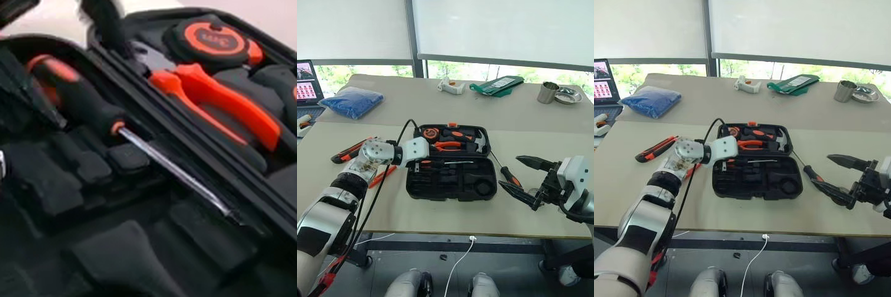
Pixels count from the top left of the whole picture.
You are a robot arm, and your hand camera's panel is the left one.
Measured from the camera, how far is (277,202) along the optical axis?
282 mm

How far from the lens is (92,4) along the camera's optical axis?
1.121 ft

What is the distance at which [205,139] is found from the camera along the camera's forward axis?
31.0 cm

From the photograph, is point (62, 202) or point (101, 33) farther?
point (101, 33)

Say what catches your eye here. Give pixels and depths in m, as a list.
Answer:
- black-and-orange screwdriver (83, 111): 0.325 m

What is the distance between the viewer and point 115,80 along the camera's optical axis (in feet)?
1.128

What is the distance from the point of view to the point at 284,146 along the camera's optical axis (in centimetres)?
33.2

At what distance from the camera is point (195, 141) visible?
31.3 centimetres

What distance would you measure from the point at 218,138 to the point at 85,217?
9.2 cm

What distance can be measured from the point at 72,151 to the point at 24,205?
0.137 ft

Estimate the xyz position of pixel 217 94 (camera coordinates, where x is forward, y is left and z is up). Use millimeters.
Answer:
(356, -43, 34)

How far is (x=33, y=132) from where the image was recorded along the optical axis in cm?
31.1

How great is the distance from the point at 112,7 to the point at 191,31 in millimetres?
90

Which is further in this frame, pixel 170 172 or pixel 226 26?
pixel 226 26

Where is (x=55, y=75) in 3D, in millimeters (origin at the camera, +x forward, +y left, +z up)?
(344, 56, 45)

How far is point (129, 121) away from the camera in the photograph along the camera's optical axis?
0.324 meters

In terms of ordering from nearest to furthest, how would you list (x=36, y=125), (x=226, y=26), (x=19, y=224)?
1. (x=19, y=224)
2. (x=36, y=125)
3. (x=226, y=26)

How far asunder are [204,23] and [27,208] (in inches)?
9.08
